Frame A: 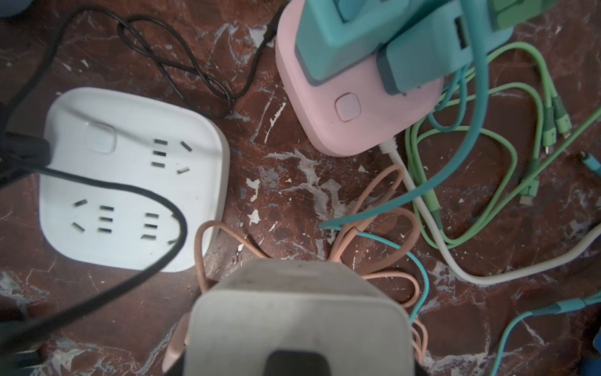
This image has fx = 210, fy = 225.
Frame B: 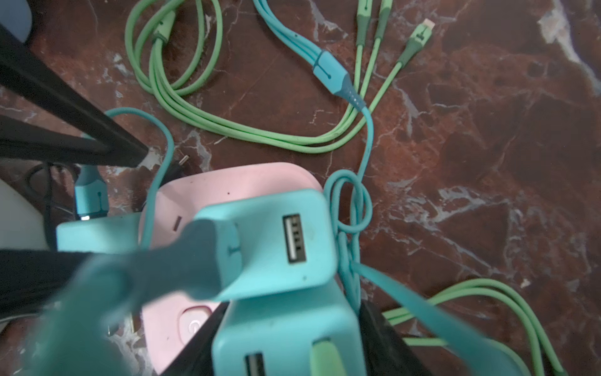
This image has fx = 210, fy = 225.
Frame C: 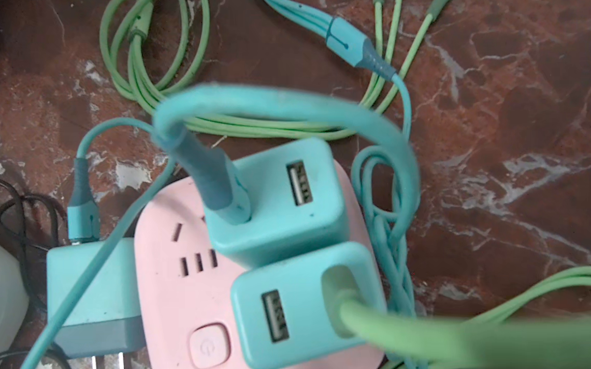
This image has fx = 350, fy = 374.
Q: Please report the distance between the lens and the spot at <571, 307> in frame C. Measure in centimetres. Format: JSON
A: {"estimate_cm": 14.7}
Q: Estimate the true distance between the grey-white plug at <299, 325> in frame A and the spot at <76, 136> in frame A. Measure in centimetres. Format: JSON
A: {"estimate_cm": 15.2}
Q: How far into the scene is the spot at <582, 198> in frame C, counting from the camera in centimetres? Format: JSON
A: {"estimate_cm": 15.9}
